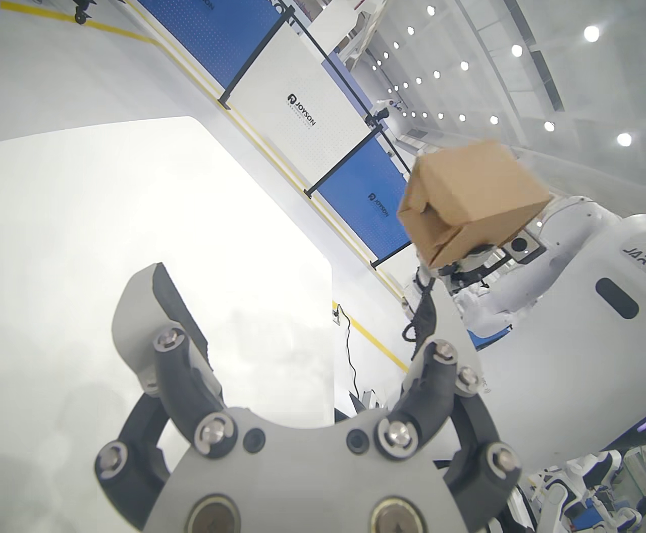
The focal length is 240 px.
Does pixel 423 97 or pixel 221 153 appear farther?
pixel 423 97

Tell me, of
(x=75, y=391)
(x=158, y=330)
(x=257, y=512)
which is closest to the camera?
(x=257, y=512)

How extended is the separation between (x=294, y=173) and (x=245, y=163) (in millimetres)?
875

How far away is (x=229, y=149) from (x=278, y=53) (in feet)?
3.79

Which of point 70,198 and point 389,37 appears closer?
point 70,198

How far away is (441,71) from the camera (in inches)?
204.89

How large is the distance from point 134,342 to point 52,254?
0.833 ft

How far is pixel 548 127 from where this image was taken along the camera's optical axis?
410.5cm

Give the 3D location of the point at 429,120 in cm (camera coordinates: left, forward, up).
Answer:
(-317.9, 617.9, 395.4)

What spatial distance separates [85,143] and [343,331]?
1802 mm

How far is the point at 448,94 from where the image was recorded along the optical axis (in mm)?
5457

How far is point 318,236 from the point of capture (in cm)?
267.2

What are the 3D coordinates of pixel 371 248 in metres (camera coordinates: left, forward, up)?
(-0.904, 3.478, 0.324)

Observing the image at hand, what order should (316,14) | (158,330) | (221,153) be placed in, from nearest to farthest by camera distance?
(158,330) < (221,153) < (316,14)

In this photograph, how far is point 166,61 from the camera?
224.4 centimetres

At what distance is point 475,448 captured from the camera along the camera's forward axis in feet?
0.22

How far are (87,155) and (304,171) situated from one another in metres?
2.93

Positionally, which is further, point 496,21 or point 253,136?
point 496,21

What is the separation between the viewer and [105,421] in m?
0.19

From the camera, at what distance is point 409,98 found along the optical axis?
19.777 ft

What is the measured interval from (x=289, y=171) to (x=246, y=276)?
2.87 meters

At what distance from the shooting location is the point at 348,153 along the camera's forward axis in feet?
9.23

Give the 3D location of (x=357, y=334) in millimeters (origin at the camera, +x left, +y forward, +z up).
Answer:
(-404, 2022, -539)
